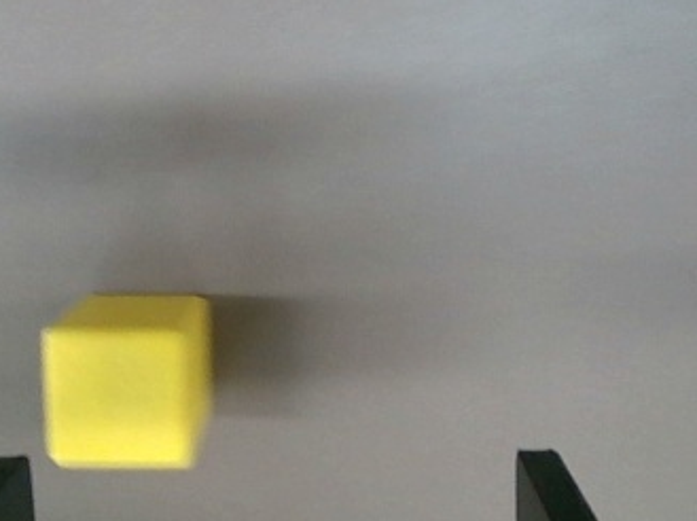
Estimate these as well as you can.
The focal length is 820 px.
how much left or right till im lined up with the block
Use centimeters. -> Left 5.6 cm
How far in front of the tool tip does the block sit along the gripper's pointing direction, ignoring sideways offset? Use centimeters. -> 10.7 cm
